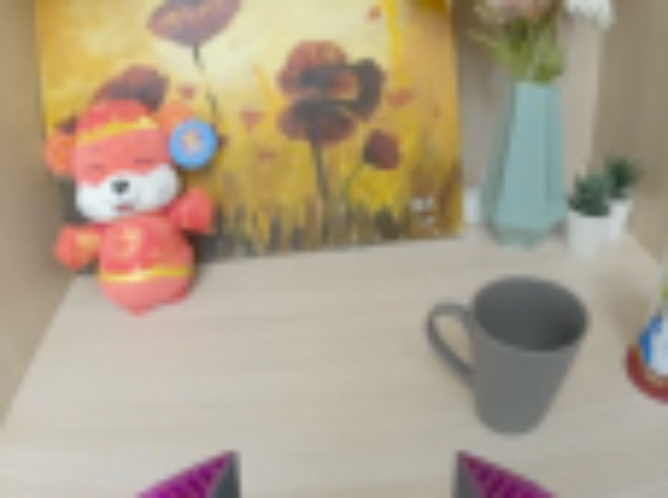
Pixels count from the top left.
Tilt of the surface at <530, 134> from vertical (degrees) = 8
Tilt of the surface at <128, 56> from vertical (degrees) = 13
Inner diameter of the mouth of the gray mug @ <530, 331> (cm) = 8.2
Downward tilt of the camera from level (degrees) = 31
